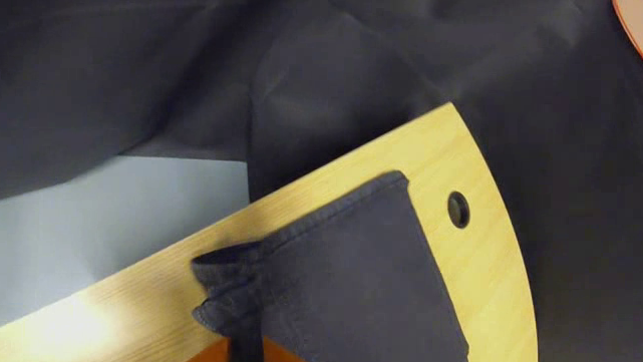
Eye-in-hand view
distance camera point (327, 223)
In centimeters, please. Depth: 30 cm.
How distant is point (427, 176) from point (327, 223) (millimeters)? I get 190 mm.
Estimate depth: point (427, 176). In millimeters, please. Roughly 417 mm.
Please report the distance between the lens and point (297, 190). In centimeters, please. Point (297, 190) sits about 30 cm away.
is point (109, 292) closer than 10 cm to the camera No
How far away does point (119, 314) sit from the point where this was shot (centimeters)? Estimated at 19 cm.
